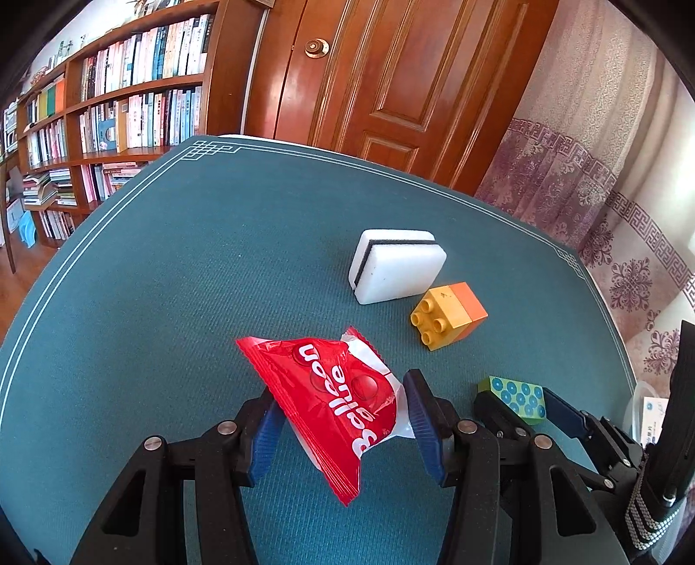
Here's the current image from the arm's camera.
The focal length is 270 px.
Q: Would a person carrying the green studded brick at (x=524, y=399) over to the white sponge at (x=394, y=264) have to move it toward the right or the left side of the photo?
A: left
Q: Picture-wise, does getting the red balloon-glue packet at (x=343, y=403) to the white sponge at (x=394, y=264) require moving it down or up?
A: up
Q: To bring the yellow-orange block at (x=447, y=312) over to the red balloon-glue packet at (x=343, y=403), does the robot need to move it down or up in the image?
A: down
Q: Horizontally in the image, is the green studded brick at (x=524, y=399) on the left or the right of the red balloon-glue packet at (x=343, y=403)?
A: right
